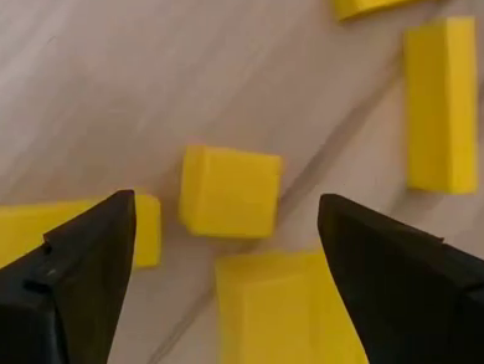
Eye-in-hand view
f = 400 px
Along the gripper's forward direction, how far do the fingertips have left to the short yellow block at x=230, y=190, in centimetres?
That'd be 2.8 cm.
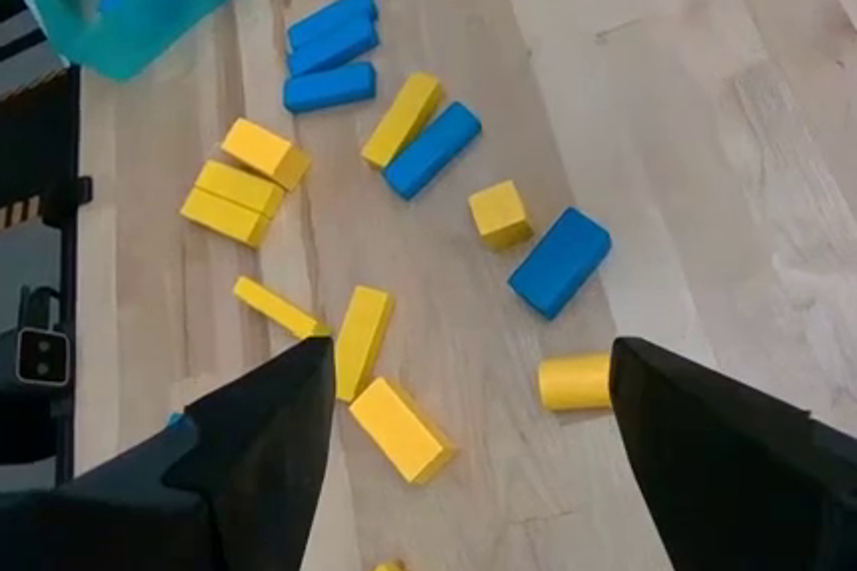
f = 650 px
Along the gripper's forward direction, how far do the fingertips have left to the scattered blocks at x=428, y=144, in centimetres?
That'd be 35.4 cm.
